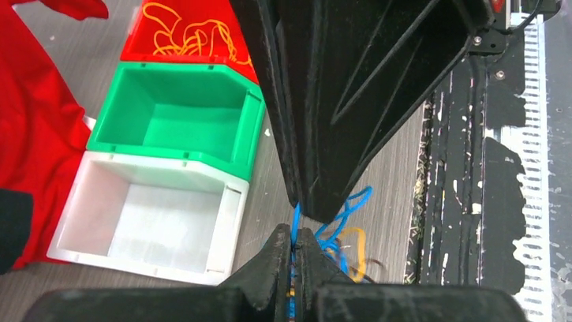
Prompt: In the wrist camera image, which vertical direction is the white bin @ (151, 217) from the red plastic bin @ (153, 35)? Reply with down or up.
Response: down

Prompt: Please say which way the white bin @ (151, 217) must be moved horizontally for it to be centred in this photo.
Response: right

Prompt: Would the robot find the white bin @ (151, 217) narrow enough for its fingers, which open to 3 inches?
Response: no

